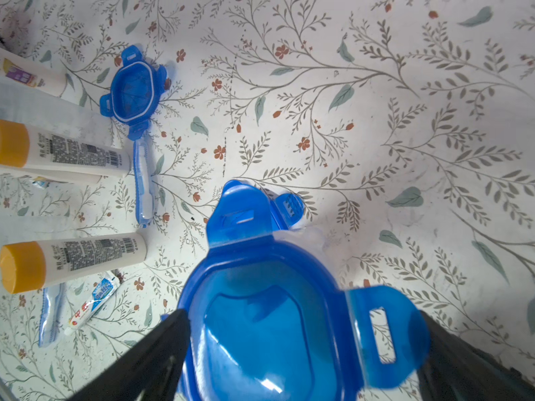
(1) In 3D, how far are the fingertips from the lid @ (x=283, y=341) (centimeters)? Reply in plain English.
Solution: The straight-line distance between the gripper tips and the lid @ (x=283, y=341) is 0.9 cm.
